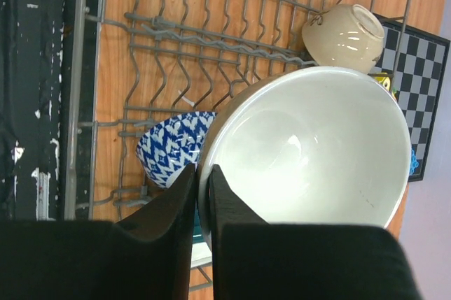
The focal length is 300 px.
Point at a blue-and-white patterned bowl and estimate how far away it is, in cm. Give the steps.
Position in the image: (169, 145)
Opposite edges: (145, 171), (211, 112)
Size in pixels = √((211 - 145)² + (171 - 112)²) = 89 px
Real size ≈ 9.2 cm
Depth = focal length · real size / size in pixels = 300 · 9.2 / 89 = 31.0 cm
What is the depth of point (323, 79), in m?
0.143
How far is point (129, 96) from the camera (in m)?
0.345
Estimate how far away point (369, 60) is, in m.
0.392
